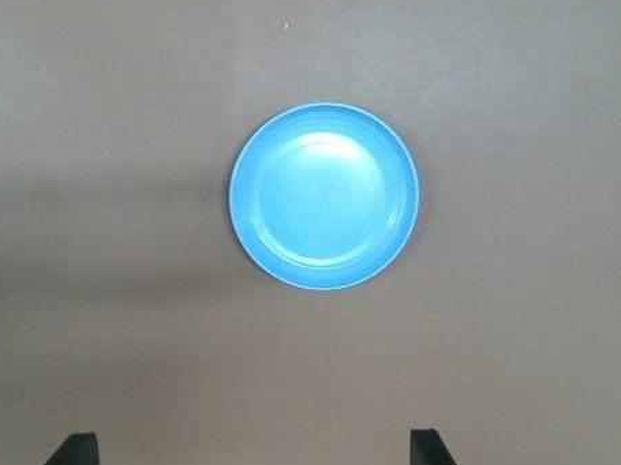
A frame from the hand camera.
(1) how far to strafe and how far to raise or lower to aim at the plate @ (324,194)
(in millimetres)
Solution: right 51 mm, up 70 mm
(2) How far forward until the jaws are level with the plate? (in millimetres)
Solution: 412 mm
